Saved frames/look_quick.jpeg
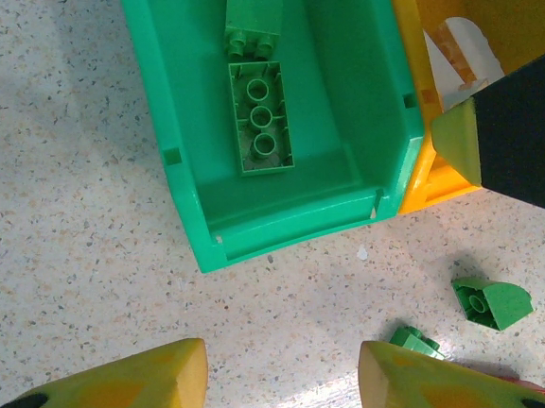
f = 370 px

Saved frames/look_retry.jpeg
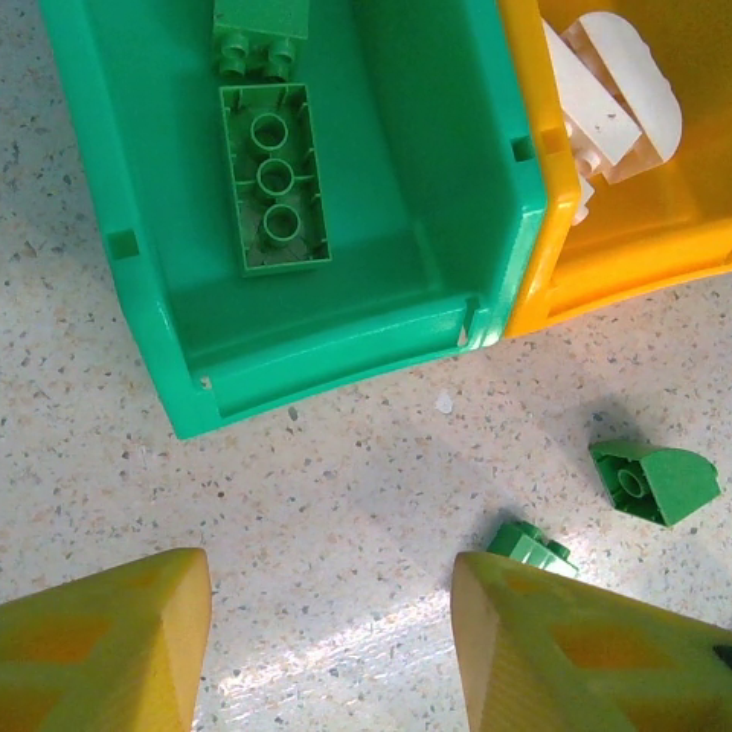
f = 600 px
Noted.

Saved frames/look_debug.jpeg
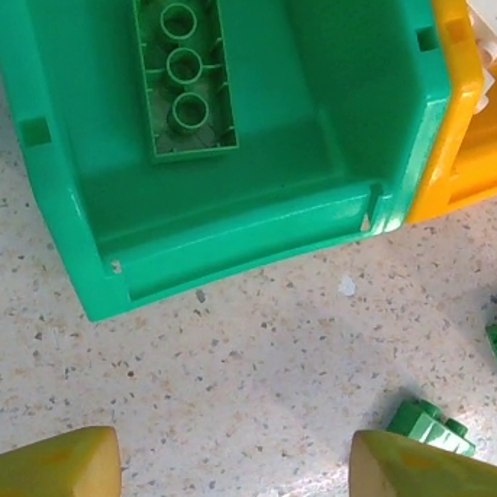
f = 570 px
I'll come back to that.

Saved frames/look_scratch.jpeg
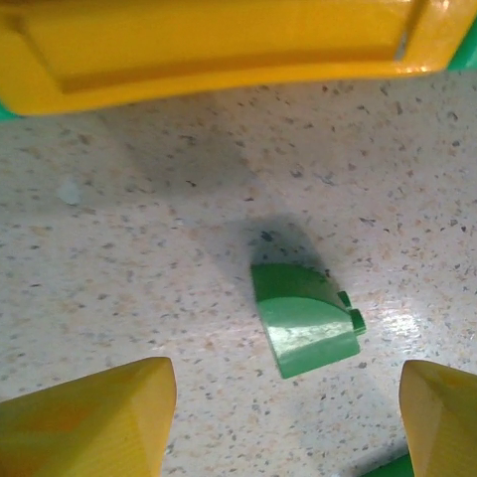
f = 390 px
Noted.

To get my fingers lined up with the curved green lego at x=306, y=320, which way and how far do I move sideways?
Right 0.006 meters.
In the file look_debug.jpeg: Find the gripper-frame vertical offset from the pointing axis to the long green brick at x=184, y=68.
Up 0.039 meters.
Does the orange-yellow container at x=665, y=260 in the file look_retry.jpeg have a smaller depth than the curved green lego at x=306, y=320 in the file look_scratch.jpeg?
No.
